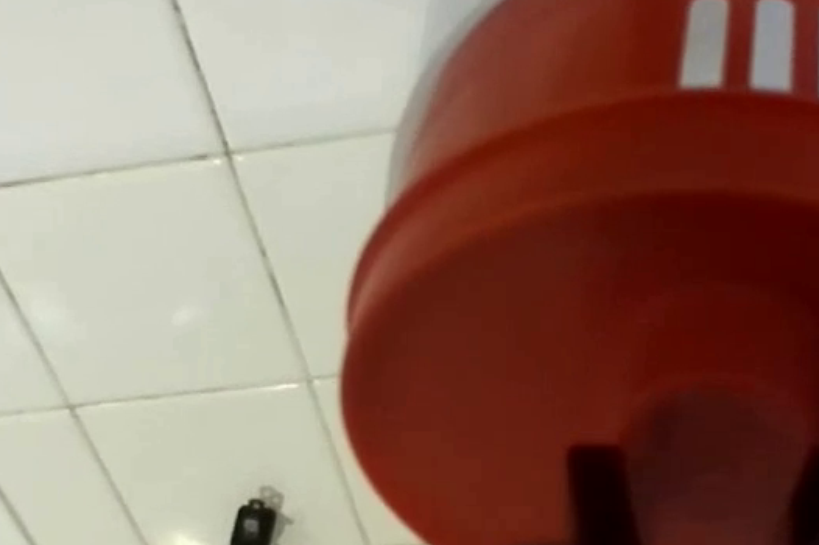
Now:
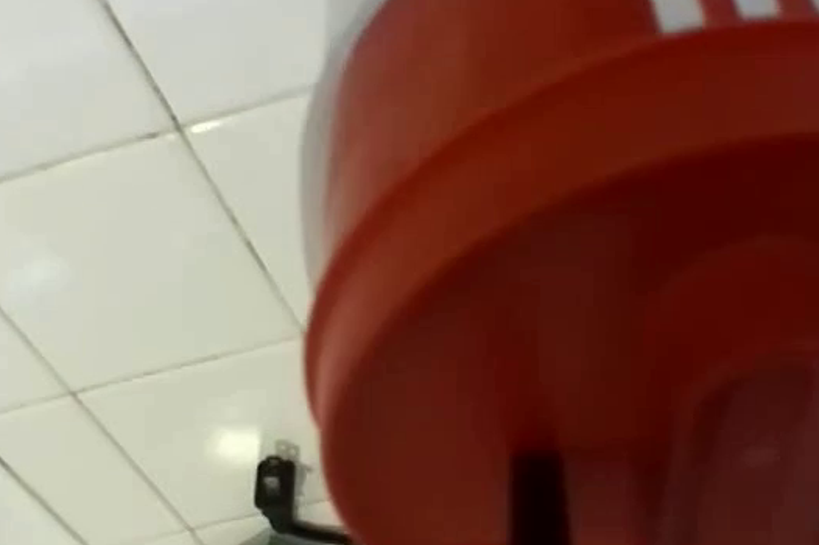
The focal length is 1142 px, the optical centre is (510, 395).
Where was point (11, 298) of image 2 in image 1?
[32, 299]
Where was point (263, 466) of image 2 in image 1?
[245, 509]
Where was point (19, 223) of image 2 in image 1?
[56, 225]
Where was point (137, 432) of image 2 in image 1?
[126, 457]
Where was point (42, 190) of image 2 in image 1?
[86, 196]
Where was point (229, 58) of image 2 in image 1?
[289, 93]
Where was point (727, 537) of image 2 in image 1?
moved
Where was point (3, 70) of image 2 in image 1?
[74, 74]
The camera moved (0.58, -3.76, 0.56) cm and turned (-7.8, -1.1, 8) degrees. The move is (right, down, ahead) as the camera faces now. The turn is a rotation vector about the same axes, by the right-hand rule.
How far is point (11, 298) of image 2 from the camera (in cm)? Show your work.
Match in image 1: (32, 299)
Lens distortion: small
With the camera's turn undone = (32, 299) rotated by (7.8, 1.1, -8) degrees = (30, 209)
Disparity in y = 209 - 298 = -89 px
Pixels from centre = 209 - 395 = -186 px
Depth = (focal length * move down - pixels from centre * move ahead) / disparity = (1142 * (-3.76) - (-186) * 0.56) / (-89) = (-4293.92 - (-104.16)) / (-89) = -4189.76 / (-89) = 47.1 cm
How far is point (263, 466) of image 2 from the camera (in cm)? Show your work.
Match in image 1: (245, 509)
Lens distortion: small
With the camera's turn undone = (245, 509) rotated by (7.8, 1.1, -8) degrees = (277, 387)
Disparity in y = 387 - 466 = -79 px
Pixels from centre = 387 - 395 = -8 px
Depth = (focal length * move down - pixels from centre * move ahead) / disparity = (1142 * (-3.76) - (-8) * 0.56) / (-79) = (-4293.92 - (-4.48)) / (-79) = -4289.44 / (-79) = 54.3 cm
